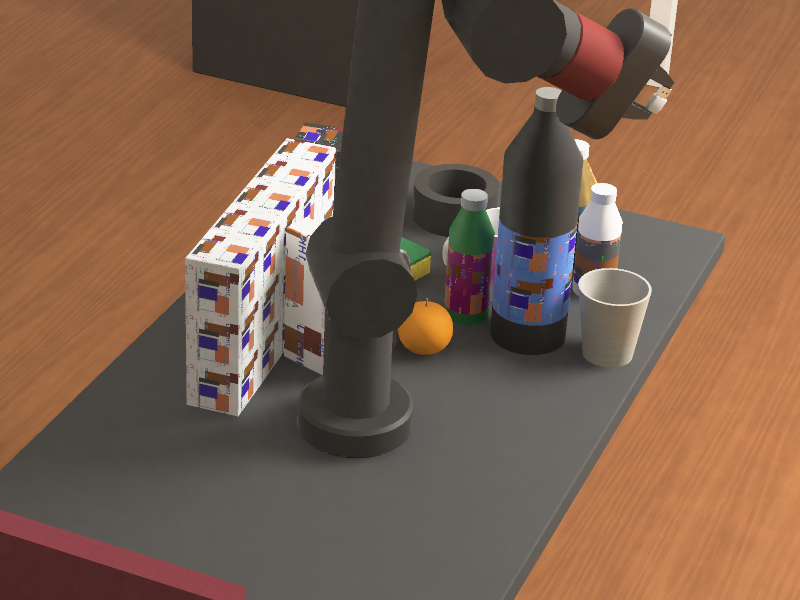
Question: does the bottle at (598, 234) sit further than 3.7 m away from the lens
1: Yes
2: No
Answer: 2

Question: Could you estimate how far point (356, 553) is from the camera?
1: 2.05 m
2: 2.96 m
Answer: 1

Question: Guess how far the box at (249, 277) is from the lens.
1: 2.18 m
2: 4.65 m
3: 1.02 m
4: 9.91 m
Answer: 1

